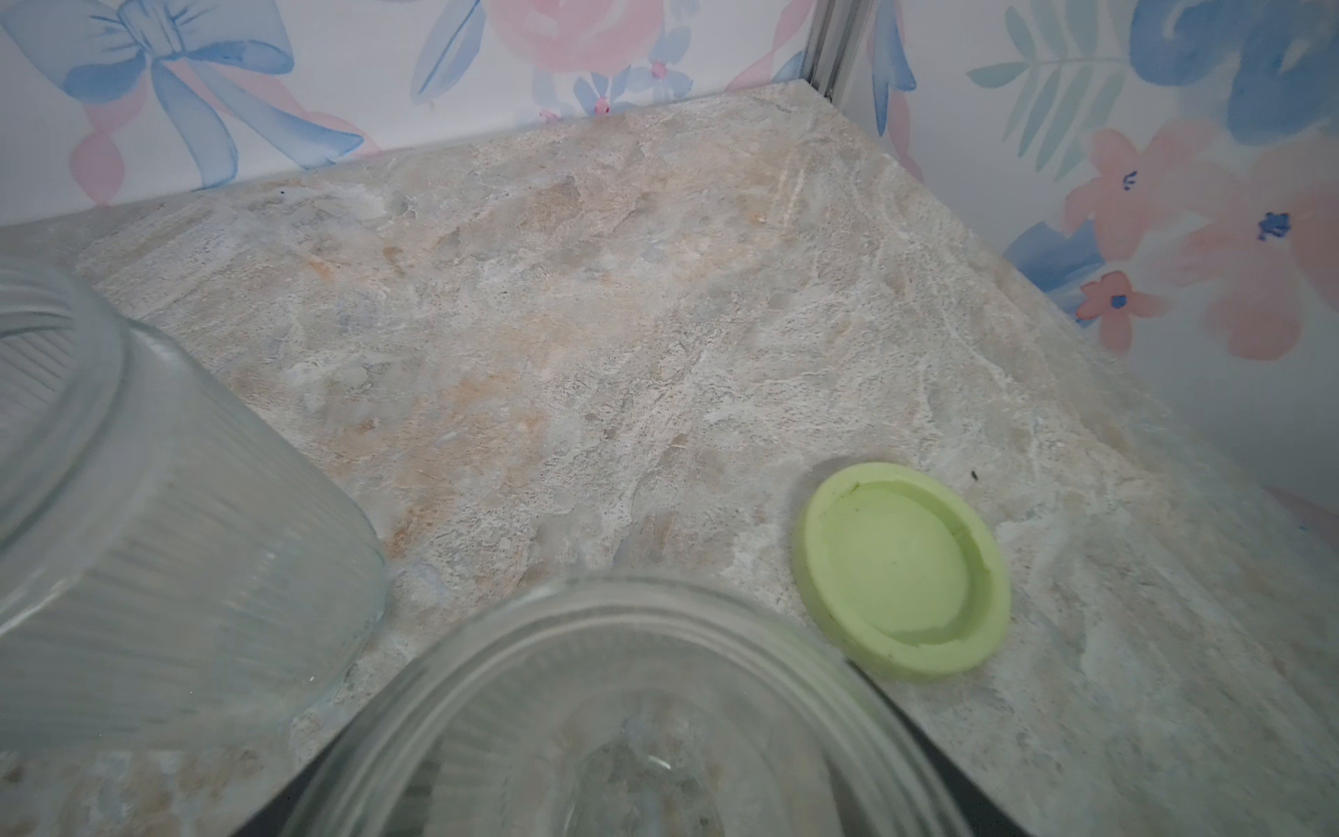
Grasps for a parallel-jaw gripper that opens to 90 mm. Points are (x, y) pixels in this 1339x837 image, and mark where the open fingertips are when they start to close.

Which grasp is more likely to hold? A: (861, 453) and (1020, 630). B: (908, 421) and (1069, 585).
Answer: A

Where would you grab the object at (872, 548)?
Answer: [[818, 478], [975, 679]]

